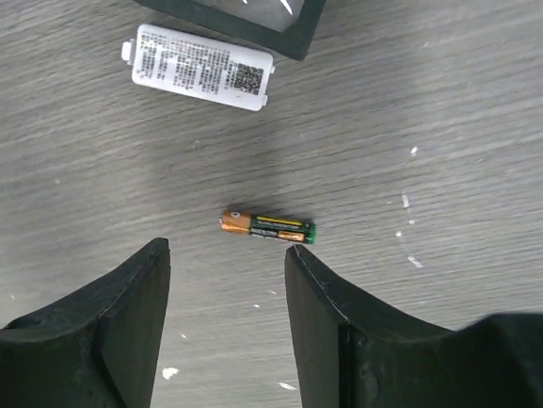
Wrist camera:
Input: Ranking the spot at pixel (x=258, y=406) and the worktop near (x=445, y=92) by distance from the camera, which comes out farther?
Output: The spot at pixel (x=258, y=406).
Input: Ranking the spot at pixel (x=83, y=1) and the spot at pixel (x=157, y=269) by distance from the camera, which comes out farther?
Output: The spot at pixel (x=83, y=1).
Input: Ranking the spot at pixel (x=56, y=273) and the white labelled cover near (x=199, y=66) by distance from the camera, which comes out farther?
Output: The spot at pixel (x=56, y=273).
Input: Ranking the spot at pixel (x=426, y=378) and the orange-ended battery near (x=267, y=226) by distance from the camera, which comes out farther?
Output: The orange-ended battery near (x=267, y=226).
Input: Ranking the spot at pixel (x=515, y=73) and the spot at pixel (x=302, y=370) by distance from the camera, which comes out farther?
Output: The spot at pixel (x=515, y=73).
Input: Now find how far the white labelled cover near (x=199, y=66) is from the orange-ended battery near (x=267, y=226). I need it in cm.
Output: 7.4 cm.
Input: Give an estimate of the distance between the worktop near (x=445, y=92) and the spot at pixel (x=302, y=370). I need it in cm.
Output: 12.2 cm.
